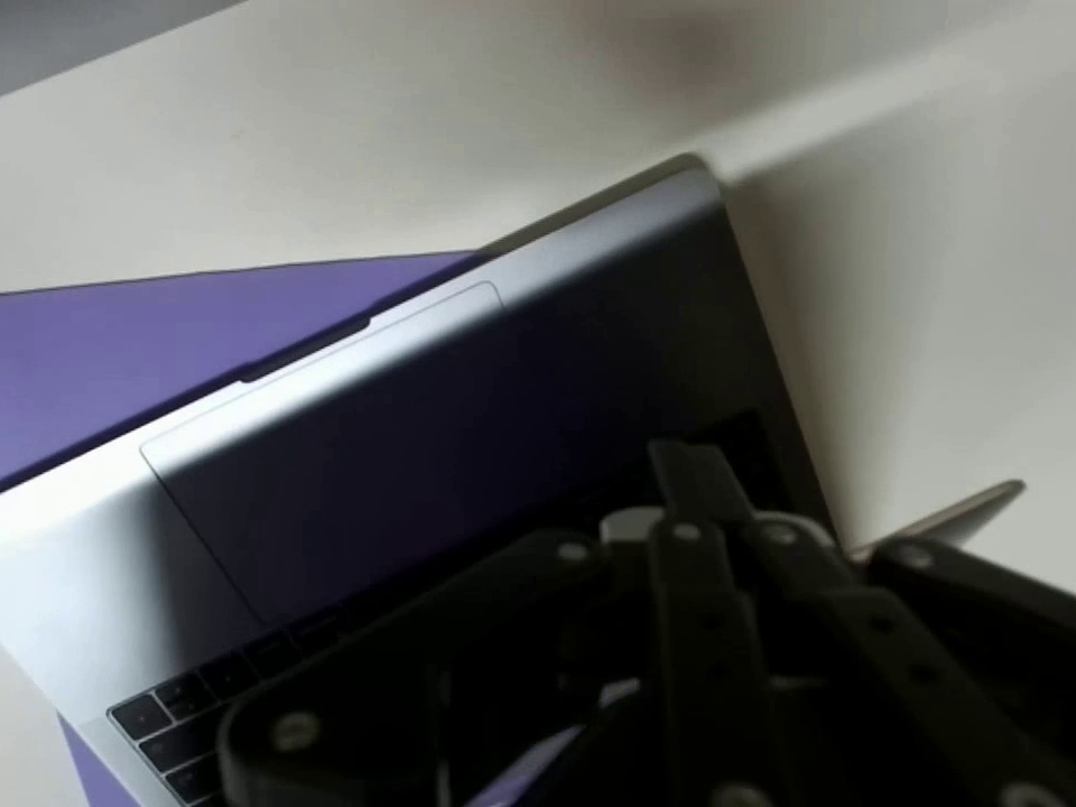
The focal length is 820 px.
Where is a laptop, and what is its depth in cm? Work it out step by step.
Position in the image: (174, 564)
Edges: (29, 674), (766, 334)
Size in the image = √((766 - 29)² + (674 - 334)²) = 812 px
Actual size ≈ 30.3 cm
Depth = focal length · actual size / size in the image = 820 · 30.3 / 812 = 30.6 cm
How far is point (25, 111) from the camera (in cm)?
25.4
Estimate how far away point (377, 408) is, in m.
0.29
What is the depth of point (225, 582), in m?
0.31
